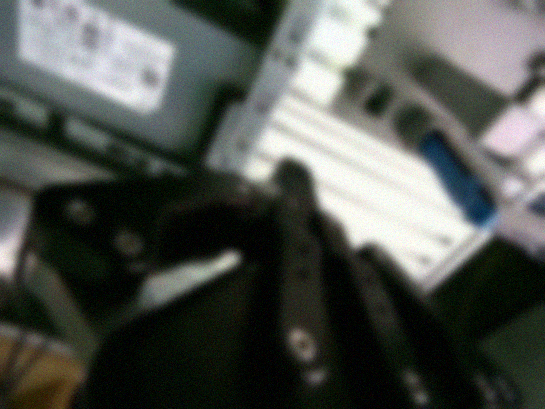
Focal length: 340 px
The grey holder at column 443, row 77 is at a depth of 287 mm.
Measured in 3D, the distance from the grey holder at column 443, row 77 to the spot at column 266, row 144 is 181 mm.
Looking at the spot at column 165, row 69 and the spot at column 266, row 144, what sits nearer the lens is the spot at column 165, row 69.
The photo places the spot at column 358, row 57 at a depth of 317 mm.
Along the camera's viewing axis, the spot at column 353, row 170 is 386 mm out.
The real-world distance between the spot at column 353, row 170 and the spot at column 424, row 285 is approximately 220 mm.
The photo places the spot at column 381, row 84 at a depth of 313 mm.
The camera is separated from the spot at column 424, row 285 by 480 mm.
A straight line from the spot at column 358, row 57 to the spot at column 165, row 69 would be 206 mm long.
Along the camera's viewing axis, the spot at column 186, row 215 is 94 mm out.
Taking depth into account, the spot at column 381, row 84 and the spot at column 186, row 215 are 278 mm apart.
